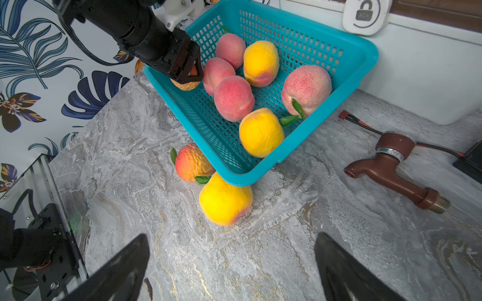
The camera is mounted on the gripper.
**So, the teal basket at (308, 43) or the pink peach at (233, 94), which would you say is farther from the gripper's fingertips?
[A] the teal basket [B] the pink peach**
A

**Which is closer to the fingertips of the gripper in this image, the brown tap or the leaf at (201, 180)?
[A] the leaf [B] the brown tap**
A

